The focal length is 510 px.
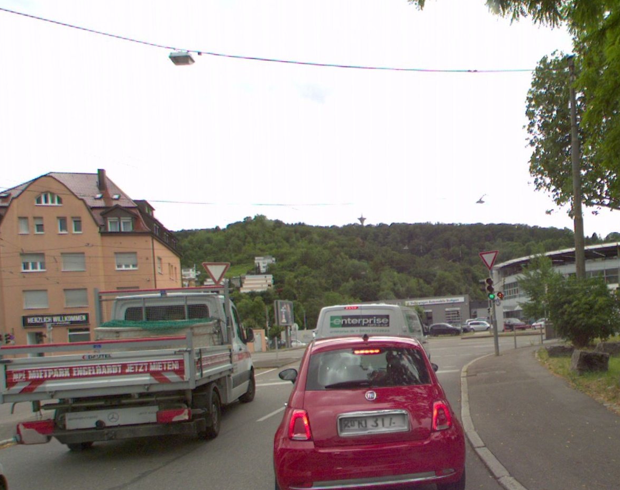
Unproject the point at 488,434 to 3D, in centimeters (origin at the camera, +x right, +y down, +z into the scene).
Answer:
(228, 240, 610)

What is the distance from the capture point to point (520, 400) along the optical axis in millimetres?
8182

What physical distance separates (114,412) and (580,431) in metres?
5.91

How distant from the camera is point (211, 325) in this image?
880cm

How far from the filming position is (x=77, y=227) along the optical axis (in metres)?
57.6

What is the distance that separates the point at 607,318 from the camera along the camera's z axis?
15945mm

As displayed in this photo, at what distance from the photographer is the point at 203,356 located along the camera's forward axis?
7271mm

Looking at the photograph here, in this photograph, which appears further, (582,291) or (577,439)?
(582,291)

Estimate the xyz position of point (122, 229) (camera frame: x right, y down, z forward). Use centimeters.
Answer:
(-1615, -93, 5391)

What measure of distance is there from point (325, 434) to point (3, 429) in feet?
6.85

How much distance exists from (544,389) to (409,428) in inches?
245

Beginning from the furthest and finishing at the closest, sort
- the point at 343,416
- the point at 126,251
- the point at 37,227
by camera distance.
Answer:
the point at 37,227, the point at 126,251, the point at 343,416

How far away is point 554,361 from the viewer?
1288 cm

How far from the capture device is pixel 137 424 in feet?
23.5

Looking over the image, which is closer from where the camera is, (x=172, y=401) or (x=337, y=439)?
(x=337, y=439)

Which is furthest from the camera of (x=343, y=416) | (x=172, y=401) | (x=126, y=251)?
(x=126, y=251)

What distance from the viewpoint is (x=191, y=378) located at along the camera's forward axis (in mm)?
6813

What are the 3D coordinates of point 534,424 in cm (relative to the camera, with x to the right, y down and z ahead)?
(305, 240, 634)

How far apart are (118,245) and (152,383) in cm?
4846

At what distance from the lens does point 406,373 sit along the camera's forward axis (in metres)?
4.31

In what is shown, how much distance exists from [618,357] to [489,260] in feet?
23.7

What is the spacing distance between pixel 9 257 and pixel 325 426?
54.1 meters

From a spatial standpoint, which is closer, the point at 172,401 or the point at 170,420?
the point at 170,420
